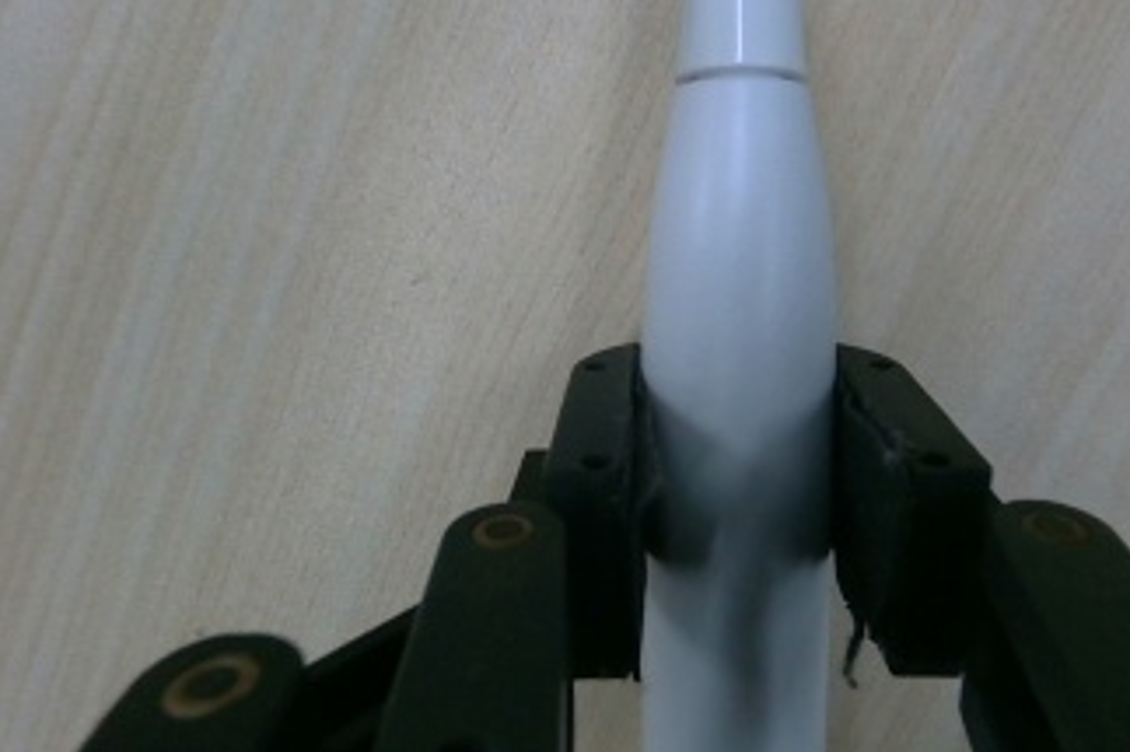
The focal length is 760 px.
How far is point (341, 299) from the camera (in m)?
0.11
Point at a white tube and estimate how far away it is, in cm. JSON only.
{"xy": [739, 281], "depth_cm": 8.1}
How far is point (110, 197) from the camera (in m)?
0.11
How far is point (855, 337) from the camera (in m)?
0.11
